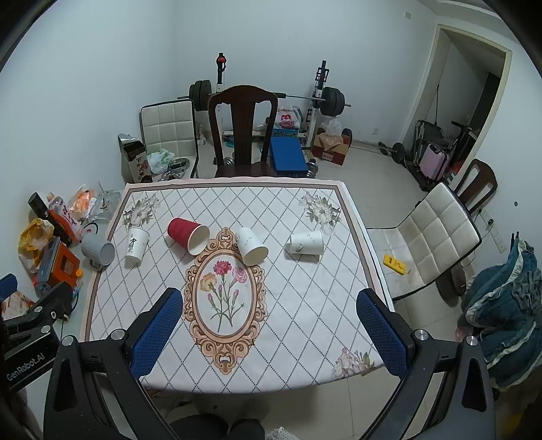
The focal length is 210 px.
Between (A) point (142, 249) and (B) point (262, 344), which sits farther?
(A) point (142, 249)

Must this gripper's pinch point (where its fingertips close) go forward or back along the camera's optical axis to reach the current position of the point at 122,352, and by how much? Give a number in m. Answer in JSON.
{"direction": "back", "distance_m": 0.075}

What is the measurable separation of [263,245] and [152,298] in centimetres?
33.7

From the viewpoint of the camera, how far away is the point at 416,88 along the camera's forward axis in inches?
69.96

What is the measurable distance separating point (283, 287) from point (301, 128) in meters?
2.15

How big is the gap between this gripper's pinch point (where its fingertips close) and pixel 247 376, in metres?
0.40

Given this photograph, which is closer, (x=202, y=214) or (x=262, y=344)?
(x=262, y=344)

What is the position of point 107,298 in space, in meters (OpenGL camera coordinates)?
(-0.471, -0.200, -0.451)

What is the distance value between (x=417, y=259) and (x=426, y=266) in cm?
7.9

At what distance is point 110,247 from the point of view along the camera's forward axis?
510mm

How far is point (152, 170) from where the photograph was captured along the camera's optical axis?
3.814ft

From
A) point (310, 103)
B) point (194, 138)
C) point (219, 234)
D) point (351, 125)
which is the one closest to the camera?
point (219, 234)

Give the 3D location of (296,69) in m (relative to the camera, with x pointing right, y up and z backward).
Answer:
(0.290, 1.716, -1.727)

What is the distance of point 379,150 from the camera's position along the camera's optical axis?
8.634 ft

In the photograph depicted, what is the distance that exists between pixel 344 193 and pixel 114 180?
1225 mm

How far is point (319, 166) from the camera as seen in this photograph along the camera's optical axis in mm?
2155

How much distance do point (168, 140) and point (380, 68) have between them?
242.4cm

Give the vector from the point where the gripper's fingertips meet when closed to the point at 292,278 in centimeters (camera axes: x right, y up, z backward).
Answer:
(6.2, -9.5, -43.0)

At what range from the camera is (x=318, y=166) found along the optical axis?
2.15 metres

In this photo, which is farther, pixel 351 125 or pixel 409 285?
pixel 351 125

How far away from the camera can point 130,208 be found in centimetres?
65.8

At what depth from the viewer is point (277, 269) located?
0.57 meters

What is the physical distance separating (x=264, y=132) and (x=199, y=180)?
1681mm

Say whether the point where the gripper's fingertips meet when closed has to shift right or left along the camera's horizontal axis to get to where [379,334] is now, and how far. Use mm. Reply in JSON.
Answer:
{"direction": "right", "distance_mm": 51}

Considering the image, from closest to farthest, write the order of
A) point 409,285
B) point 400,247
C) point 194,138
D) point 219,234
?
point 219,234 → point 409,285 → point 400,247 → point 194,138

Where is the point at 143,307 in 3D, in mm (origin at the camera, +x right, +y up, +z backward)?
(-336, -207, -459)

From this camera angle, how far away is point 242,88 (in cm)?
102.8
